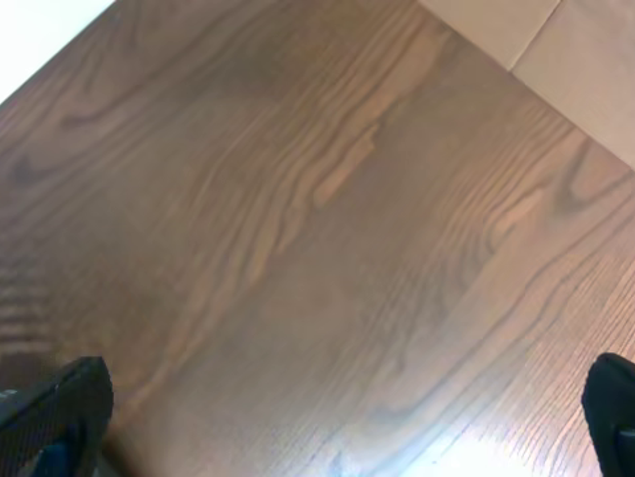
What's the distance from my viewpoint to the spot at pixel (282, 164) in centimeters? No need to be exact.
49
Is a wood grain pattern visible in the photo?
Yes, a wood grain pattern is visible.
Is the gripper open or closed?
It is open.
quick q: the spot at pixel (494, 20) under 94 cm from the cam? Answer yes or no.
Yes
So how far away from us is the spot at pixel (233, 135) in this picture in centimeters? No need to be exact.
50
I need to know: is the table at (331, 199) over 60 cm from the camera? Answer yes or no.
No
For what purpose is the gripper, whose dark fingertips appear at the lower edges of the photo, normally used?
Grasping and holding objects
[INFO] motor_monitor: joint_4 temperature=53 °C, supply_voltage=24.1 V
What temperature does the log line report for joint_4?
The log line reports a temperature of 53 °C for joint_4.
